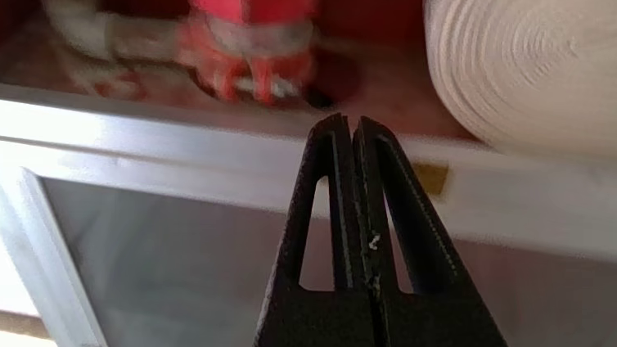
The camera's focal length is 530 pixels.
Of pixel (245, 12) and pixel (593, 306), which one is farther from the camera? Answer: pixel (593, 306)
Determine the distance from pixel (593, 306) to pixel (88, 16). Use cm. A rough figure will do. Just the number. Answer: 48
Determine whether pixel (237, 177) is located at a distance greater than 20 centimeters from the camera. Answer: yes
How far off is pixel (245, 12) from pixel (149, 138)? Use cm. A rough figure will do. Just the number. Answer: 12
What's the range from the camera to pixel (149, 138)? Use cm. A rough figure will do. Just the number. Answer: 39
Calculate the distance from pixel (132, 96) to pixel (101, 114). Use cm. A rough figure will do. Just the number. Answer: 4
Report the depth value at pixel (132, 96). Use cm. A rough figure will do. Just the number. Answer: 42
